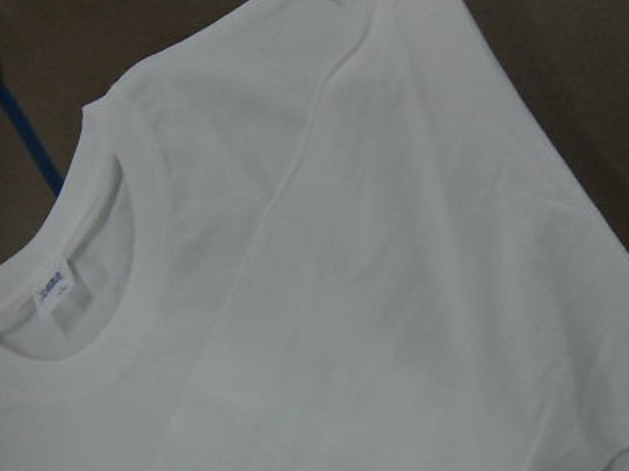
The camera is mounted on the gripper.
Measure the white T-shirt at (359, 334) to the small label at (55, 284), straight line. (Unit: centimetres)
=> Approximately 19.6 cm
What distance is there between the spot at pixel (404, 388) and the spot at pixel (605, 441) in centimetres?
=> Approximately 9.0 cm
Am I right that the white T-shirt at (359, 334) is closer to the camera than the spot at pixel (184, 211), or not? Reply YES or NO.
=> YES
the depth at the small label at (55, 284) in centimetres?
=> Approximately 44.2 cm
depth check: the spot at pixel (605, 441) beyond the spot at pixel (155, 371)? Reply YES or NO.
=> NO
The spot at pixel (336, 31) — depth in centimetres?
=> Approximately 35.7 cm
Would you say the spot at pixel (404, 388) is behind the spot at pixel (163, 331), depth-wise, from the camera's view? Reply YES or NO.
=> NO
